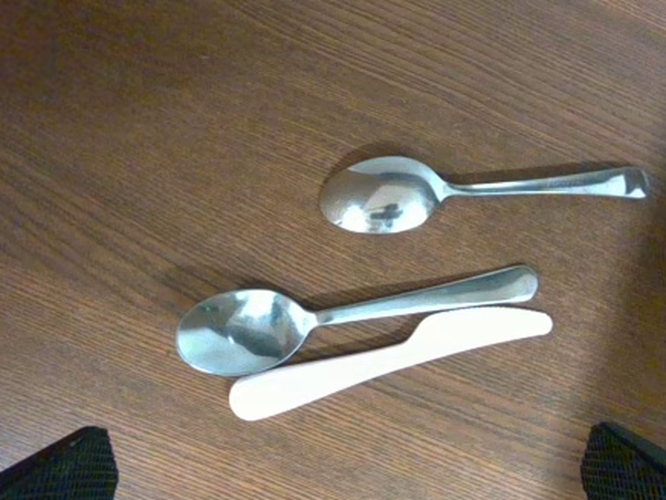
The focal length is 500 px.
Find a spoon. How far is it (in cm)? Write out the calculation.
Position in the image: (245, 329)
Edge pixels: (177, 345), (535, 274)
Apparent size = √((535 - 177)² + (345 - 274)²) = 365 px
True size ≈ 19.2 cm
Depth = focal length × true size / apparent size = 500 × 19.2 / 365 = 26.3 cm
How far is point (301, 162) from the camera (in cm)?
27.5
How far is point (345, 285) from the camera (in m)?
0.268
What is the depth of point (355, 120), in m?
0.281
